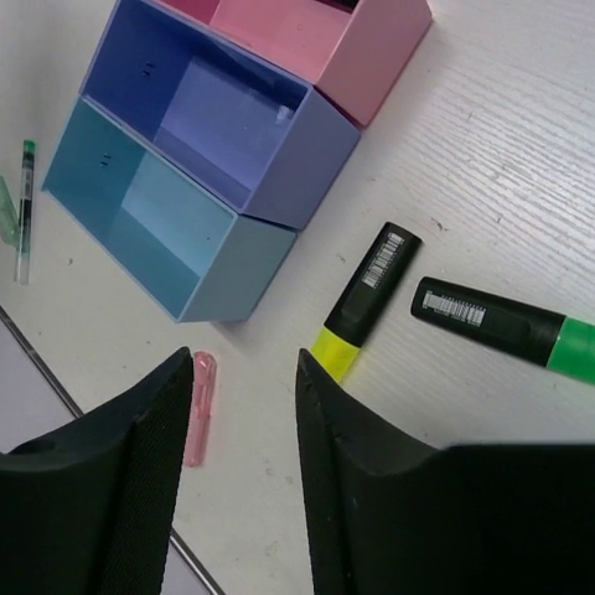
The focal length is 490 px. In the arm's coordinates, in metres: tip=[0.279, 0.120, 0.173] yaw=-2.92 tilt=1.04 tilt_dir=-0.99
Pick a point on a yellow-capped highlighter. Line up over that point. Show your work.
Yellow-capped highlighter: pixel (361, 304)
Where the gripper would land: (396, 346)
Error right in the picture: about -0.016 m
Error up in the picture: about 0.024 m
Picture right, in the arm's axes = (cos(yaw), sin(yaw)) = (cos(-2.92), sin(-2.92)) = (-0.976, -0.220)
Picture up, in the arm's axes = (-sin(yaw), cos(yaw)) = (0.220, -0.976)
Move = error right * picture right + error up * picture up = -0.016 * (-0.976, -0.220) + 0.024 * (0.220, -0.976) = (0.021, -0.020) m
Target = tip + move = (0.279, 0.120) + (0.021, -0.020) = (0.300, 0.100) m
Length of the move = sqrt(0.021^2 + (-0.020)^2) = 0.029 m
Lined up to begin with (within 0.02 m)? 0.029 >= 0.02, so no
